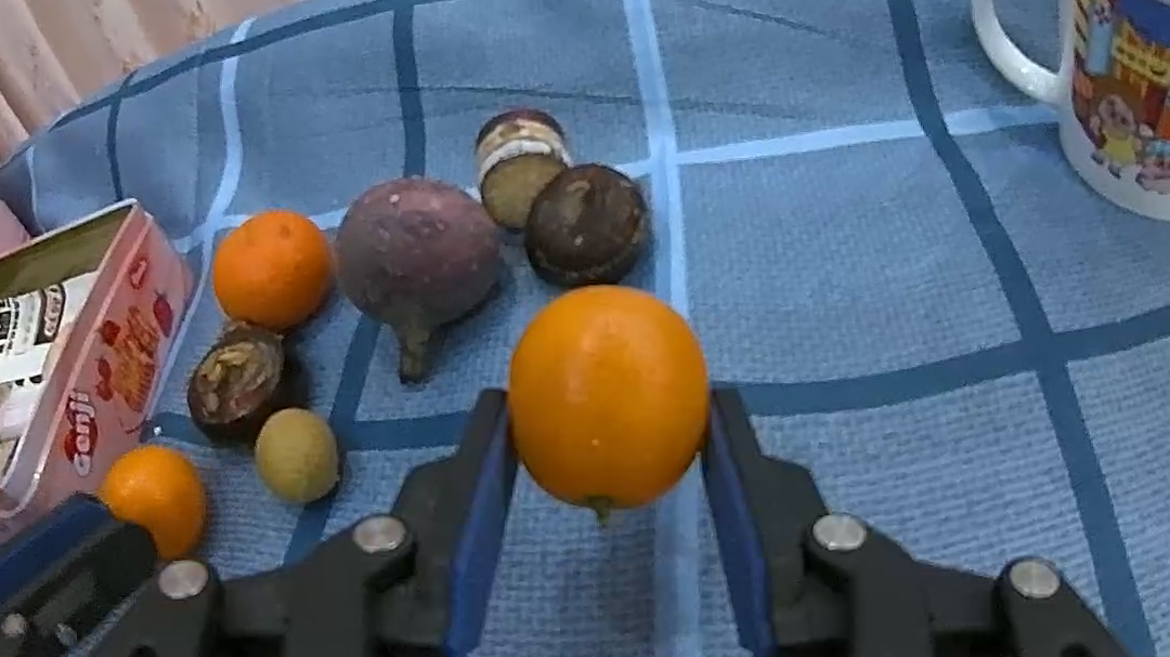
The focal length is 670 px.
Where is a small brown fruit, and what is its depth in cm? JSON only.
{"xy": [589, 218], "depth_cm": 20.0}
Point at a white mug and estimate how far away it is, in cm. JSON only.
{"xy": [1155, 95], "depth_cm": 14.1}
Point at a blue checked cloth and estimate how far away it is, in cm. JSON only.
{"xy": [1011, 393], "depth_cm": 14.7}
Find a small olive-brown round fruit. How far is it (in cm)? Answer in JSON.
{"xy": [295, 447], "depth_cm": 16.4}
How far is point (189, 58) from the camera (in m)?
0.314
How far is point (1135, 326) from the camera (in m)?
0.147
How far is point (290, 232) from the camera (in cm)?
21.7
